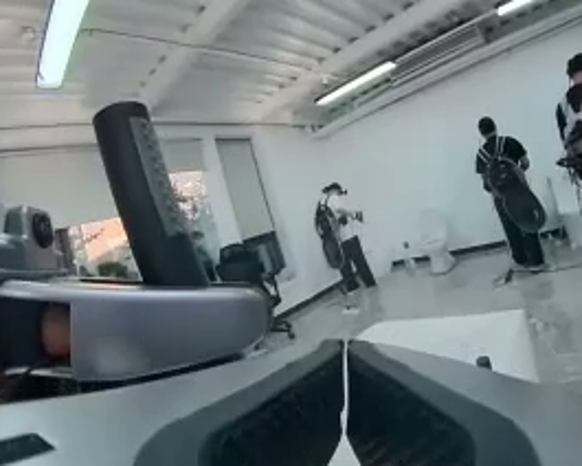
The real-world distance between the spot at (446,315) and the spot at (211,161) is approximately 11 ft.
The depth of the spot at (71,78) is 8 ft.
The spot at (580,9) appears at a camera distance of 7 ft.
